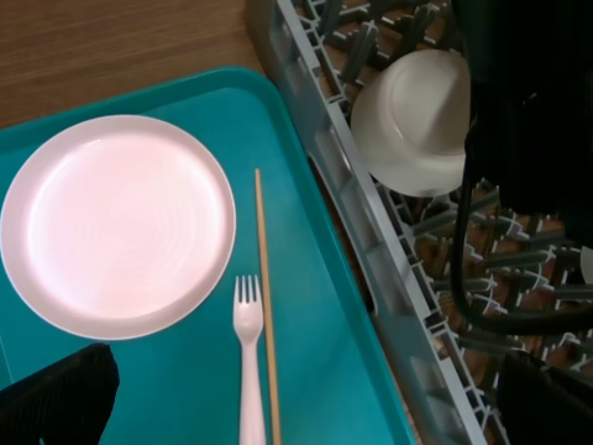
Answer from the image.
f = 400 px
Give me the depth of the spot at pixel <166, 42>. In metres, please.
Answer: about 0.387 metres
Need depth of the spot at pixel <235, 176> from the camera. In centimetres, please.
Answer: about 36.7 centimetres
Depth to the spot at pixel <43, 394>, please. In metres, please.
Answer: about 0.071 metres
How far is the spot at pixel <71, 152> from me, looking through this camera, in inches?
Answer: about 13.6 inches
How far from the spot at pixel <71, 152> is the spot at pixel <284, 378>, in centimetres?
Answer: about 26.5 centimetres
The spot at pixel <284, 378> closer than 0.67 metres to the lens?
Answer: yes
